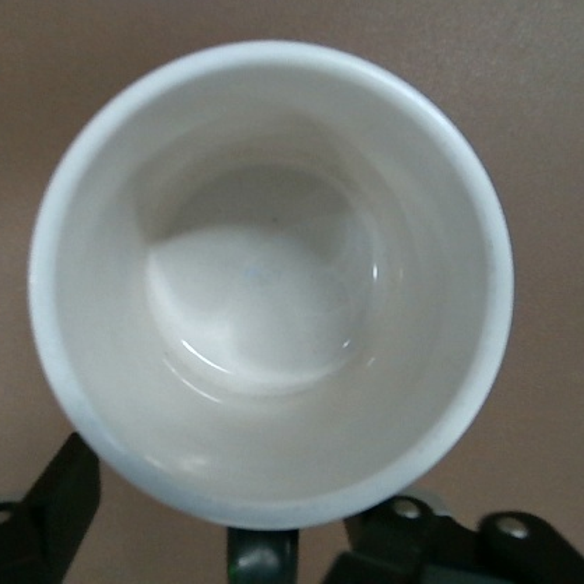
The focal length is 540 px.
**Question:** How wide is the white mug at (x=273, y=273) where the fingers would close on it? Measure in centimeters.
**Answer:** About 9.7cm.

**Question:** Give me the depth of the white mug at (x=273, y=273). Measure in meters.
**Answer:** Around 0.176m.

